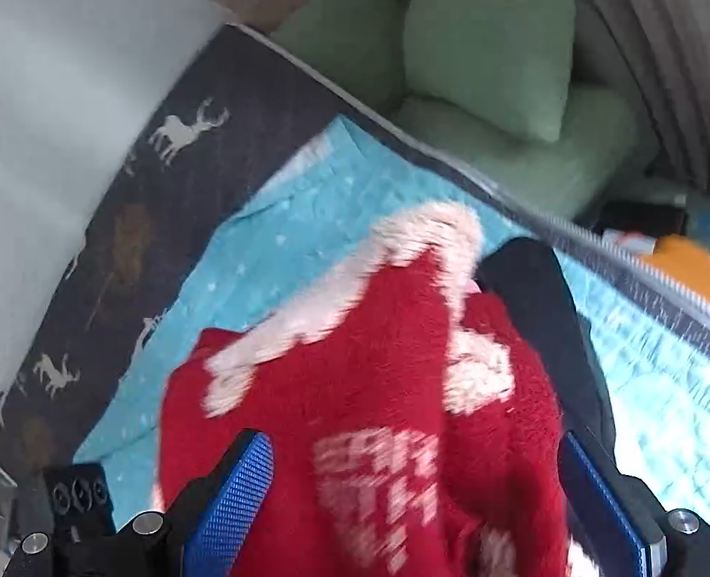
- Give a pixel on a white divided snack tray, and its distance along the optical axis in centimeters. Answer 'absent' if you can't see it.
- absent
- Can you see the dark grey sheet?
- Yes
